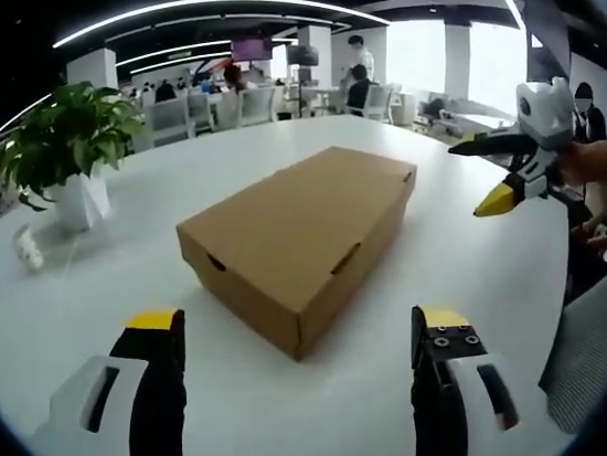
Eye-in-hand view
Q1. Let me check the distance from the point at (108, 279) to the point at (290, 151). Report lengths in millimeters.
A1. 550 mm.

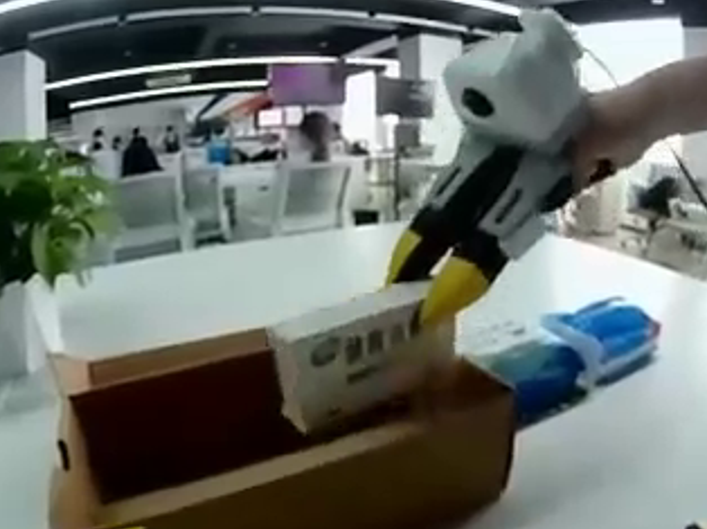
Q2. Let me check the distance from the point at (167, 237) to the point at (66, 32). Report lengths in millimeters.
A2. 4156 mm.

